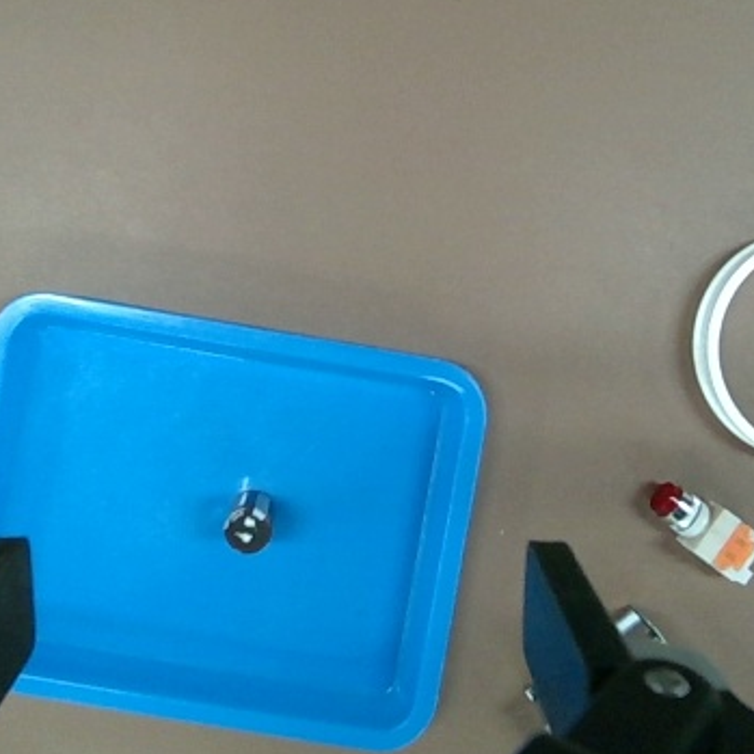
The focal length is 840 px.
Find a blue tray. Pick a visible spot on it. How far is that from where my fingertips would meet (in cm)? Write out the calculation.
Where the fingertips would meet: pixel (278, 587), depth ≈ 16.4 cm
Blue tray: pixel (130, 424), depth ≈ 57.6 cm
Ahead = object depth − fingertip depth = 57.6 − 16.4 = 41.2 cm
Right of the fingertips ≈ -12.7 cm
Down from the fingertips ≈ 4.4 cm
Distance = √(ahead² + right² + down²) = √(41.2² + (-12.7)² + 4.4²) = 43.3 cm
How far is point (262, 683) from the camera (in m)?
0.57
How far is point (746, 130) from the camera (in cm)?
59.6
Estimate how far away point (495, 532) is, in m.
0.59
